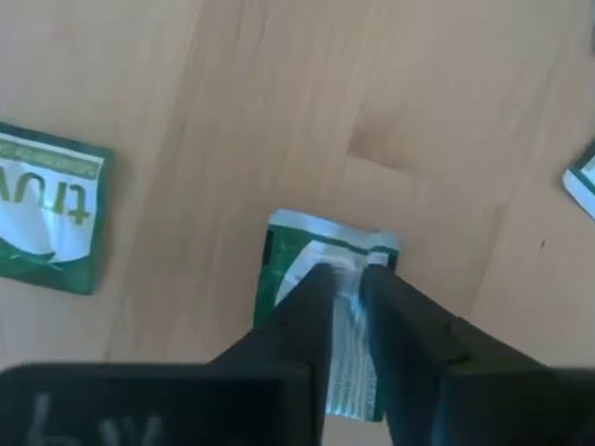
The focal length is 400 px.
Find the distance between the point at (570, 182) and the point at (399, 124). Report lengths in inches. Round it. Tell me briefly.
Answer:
As the crow flies, the point at (570, 182) to the point at (399, 124) is 2 inches.
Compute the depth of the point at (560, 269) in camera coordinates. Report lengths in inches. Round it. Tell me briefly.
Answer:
From the lens, the point at (560, 269) is about 4 inches away.
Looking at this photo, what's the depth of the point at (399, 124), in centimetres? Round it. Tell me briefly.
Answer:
The point at (399, 124) has a depth from the camera of 11 centimetres.
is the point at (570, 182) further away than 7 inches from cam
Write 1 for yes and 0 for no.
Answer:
0
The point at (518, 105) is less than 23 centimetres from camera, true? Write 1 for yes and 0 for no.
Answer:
1
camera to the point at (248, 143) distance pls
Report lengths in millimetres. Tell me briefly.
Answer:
The distance from the camera to the point at (248, 143) is 105 millimetres.
